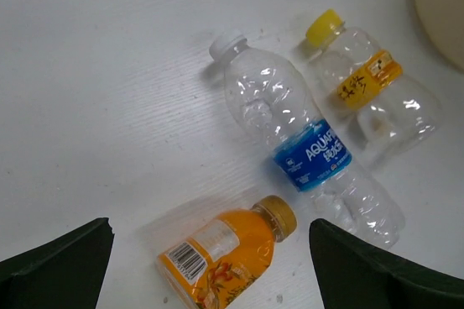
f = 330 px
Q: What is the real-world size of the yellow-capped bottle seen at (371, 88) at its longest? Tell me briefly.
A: It measures roughly 5.7 in.
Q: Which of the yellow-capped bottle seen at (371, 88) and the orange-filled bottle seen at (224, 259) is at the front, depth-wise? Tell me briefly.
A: the orange-filled bottle
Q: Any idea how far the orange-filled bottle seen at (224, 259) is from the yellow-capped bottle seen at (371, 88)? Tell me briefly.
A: They're about 7.7 in apart.
